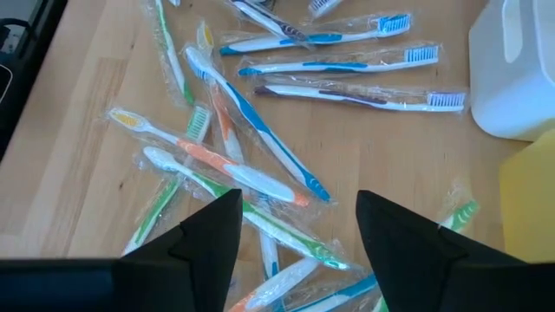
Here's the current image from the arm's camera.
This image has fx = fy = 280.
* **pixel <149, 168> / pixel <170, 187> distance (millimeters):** 28
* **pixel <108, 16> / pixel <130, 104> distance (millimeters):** 112
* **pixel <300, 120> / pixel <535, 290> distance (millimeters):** 221
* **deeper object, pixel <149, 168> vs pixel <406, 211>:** pixel <149, 168>
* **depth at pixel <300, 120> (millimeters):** 256
